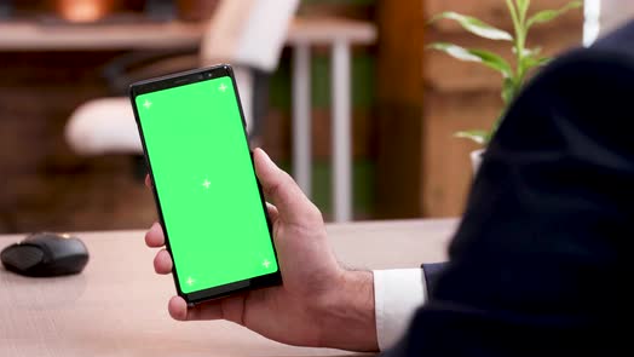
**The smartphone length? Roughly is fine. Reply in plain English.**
At full length, the smartphone measures close to 0.2 m.

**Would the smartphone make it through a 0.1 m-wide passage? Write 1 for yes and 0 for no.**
1

